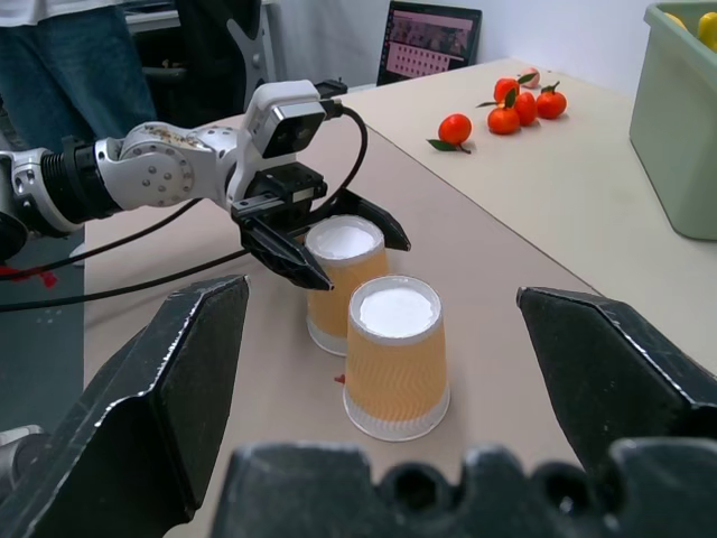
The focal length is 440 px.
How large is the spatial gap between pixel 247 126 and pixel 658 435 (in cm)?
29.3

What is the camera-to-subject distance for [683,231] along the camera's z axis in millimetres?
405

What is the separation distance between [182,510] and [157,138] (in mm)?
320

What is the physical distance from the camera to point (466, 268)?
39.7 centimetres

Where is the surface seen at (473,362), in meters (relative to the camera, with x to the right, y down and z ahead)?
(0.085, 0.066, 0.308)

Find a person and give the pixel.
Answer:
[66, 55]

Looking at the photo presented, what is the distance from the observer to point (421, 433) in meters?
0.28

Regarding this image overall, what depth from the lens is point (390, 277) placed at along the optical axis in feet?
0.91

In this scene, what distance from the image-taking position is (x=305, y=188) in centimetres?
32.3

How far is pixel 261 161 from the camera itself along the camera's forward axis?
31.8 cm

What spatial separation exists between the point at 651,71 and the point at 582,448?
0.56 m

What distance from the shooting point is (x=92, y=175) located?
334 mm

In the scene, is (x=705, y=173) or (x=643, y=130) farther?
(x=643, y=130)

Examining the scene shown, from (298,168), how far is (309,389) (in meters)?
0.16

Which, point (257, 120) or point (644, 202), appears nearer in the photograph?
point (257, 120)

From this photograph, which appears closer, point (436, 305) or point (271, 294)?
point (436, 305)

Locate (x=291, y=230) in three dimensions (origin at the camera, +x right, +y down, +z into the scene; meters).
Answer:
(-0.045, -0.028, 0.335)

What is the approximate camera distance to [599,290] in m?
0.36
